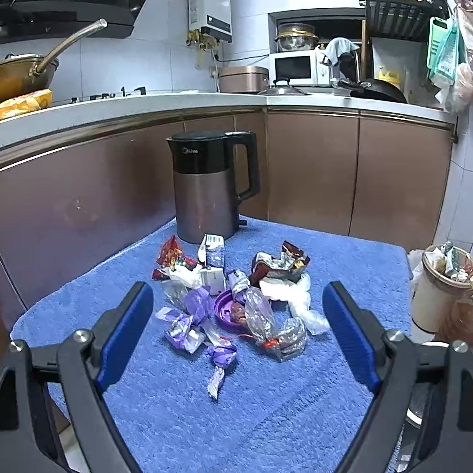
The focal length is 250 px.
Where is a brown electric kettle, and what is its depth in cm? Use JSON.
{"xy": [209, 189], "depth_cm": 53.5}
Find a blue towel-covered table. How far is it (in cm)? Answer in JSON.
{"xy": [250, 411], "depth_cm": 21.7}
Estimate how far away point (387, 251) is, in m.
0.487
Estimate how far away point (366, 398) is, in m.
0.206
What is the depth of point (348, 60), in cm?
115.0
